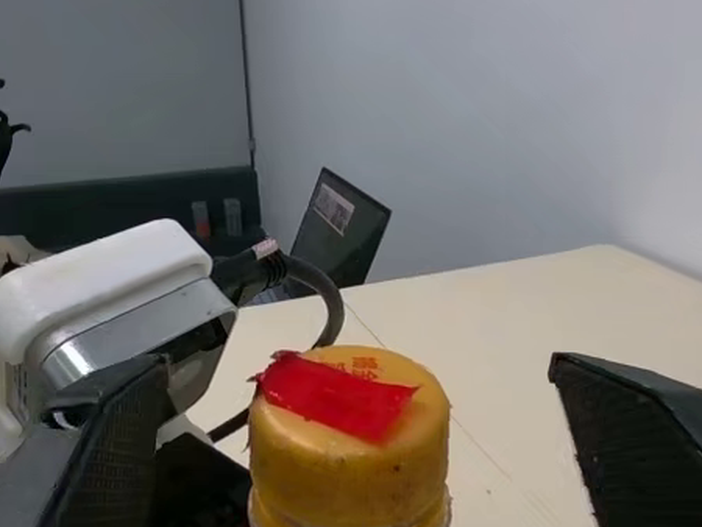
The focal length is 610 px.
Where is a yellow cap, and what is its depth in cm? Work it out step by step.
Location: (342, 504)
Edges: (251, 460), (446, 460)
Size in the image = 446 - 251 = 195 px
Real size ≈ 2.9 cm
Depth = focal length * real size / size in the image = 610 * 2.9 / 195 = 9.1 cm
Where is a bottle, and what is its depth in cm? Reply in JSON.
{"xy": [328, 442], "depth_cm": 8.5}
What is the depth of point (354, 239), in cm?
92.3
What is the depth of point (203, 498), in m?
0.143
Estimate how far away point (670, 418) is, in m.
0.073
